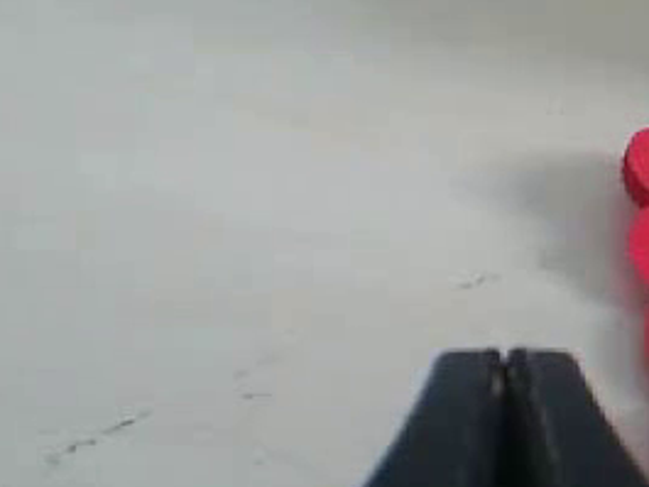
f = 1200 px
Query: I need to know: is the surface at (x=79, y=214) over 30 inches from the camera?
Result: No.
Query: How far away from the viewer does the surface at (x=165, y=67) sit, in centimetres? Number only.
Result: 47.2
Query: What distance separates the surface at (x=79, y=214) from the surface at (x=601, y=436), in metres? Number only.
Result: 0.330
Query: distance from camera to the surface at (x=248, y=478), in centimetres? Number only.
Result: 33.0
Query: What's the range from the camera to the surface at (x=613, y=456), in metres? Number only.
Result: 0.093
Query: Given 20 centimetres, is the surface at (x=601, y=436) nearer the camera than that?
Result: Yes.
